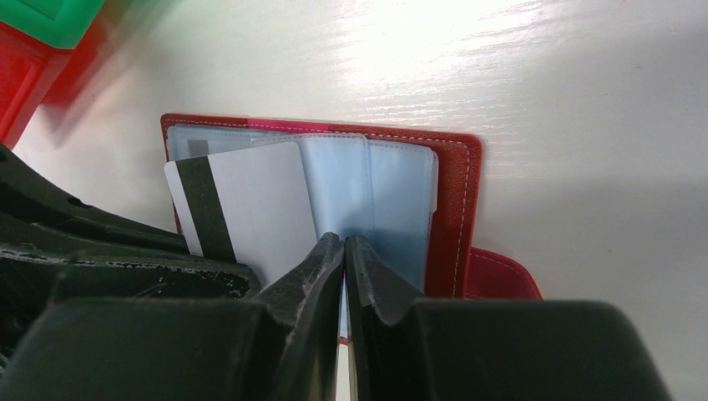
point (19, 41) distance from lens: 0.16 metres
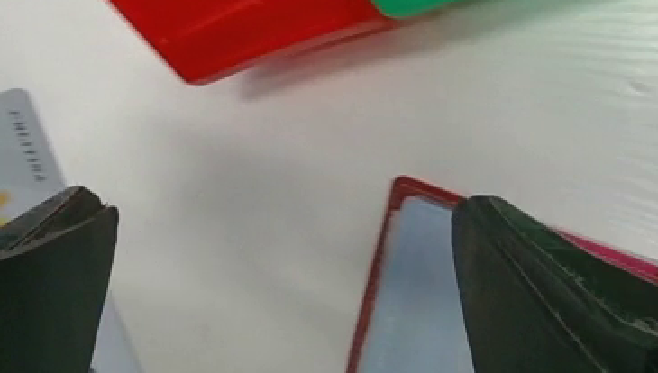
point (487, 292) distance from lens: 0.13 metres
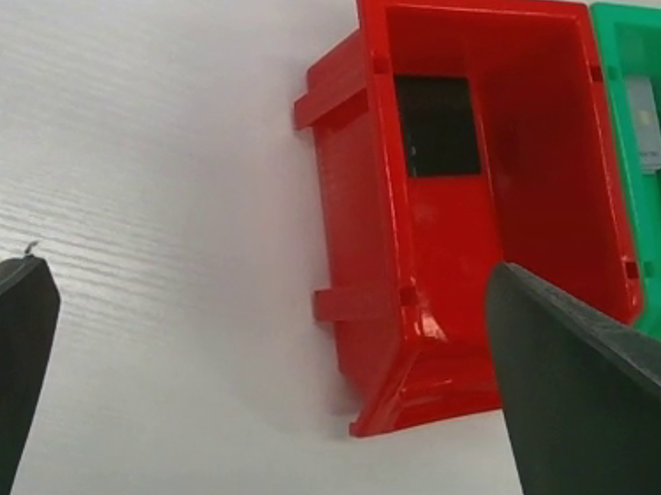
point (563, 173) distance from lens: 0.36 metres
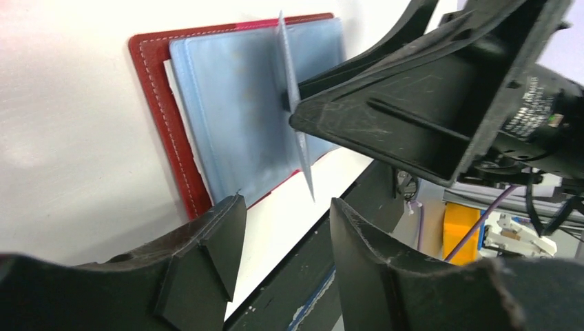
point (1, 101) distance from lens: 0.09 metres
